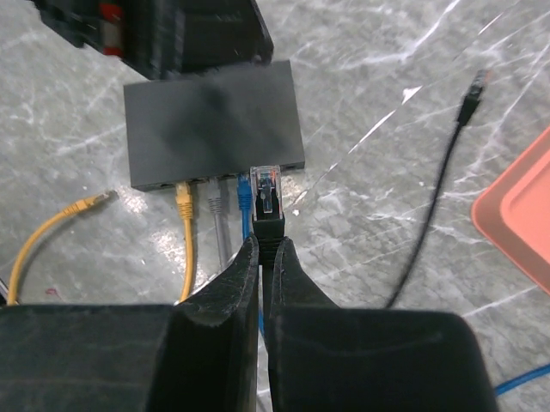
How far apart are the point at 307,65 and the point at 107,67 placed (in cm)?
20.5

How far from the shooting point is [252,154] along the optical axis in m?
0.302

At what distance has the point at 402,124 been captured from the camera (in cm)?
32.6

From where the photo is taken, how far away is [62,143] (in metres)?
0.337

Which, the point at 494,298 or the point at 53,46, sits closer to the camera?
the point at 494,298

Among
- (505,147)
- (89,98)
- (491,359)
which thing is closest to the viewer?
(491,359)

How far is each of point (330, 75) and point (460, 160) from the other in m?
0.149

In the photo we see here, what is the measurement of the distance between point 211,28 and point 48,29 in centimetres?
30.7

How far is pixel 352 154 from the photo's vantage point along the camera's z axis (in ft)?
1.063

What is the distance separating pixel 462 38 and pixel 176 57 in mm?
311

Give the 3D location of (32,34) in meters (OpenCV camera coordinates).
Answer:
(-0.263, -0.179, 0.353)

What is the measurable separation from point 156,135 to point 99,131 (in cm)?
7.5

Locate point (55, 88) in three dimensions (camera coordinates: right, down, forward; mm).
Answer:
(-233, -119, 344)

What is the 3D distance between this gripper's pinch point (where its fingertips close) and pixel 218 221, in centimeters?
17.7

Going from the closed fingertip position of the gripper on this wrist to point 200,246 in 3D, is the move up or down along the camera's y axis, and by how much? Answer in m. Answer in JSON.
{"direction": "down", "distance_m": 0.022}

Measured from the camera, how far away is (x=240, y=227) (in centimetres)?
31.9

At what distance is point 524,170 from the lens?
28.7 centimetres

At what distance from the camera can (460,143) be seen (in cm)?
32.2

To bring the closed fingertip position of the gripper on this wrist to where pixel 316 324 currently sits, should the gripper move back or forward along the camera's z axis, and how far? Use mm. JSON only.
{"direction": "back", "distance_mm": 116}

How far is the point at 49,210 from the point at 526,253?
1.440 ft

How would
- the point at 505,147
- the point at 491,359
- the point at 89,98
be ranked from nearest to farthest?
the point at 491,359 → the point at 505,147 → the point at 89,98

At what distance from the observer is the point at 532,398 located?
29.2 centimetres

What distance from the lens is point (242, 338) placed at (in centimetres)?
6.5

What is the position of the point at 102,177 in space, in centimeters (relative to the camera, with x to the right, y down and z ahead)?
(-17.6, -2.6, 33.1)

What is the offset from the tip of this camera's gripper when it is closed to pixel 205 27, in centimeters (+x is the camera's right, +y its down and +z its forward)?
(-2.9, -9.9, 0.4)

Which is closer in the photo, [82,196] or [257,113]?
[257,113]
